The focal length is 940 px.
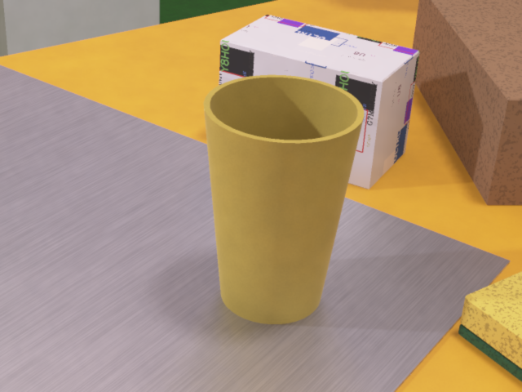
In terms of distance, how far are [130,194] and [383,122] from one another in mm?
165

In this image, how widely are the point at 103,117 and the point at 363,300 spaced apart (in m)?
0.268

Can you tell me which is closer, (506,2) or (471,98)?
(471,98)

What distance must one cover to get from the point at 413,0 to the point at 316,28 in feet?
1.117

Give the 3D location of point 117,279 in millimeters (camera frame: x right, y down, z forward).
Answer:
(-77, 45, 503)

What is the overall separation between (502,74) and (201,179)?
20.2 centimetres

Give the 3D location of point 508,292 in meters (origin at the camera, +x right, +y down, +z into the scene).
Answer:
(0.125, 0.049, 0.471)

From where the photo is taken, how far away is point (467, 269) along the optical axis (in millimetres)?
529

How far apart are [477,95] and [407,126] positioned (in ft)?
0.173

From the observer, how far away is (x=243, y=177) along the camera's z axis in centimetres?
42.9

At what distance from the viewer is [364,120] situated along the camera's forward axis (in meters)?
0.585

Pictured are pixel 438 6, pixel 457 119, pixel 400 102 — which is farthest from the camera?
pixel 438 6

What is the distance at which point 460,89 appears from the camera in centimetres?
64.7

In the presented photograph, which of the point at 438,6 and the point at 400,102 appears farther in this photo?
the point at 438,6

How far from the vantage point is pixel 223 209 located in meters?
0.450

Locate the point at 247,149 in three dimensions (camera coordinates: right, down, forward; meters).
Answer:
(-0.006, -0.021, 0.418)

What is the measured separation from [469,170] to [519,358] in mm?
206

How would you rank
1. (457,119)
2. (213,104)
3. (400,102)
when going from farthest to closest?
(457,119), (400,102), (213,104)

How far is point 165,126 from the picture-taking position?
67.1cm

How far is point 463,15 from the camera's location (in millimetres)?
686

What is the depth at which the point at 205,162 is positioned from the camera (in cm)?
62.2

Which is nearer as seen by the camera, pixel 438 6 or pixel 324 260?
pixel 324 260

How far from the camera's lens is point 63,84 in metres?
0.724
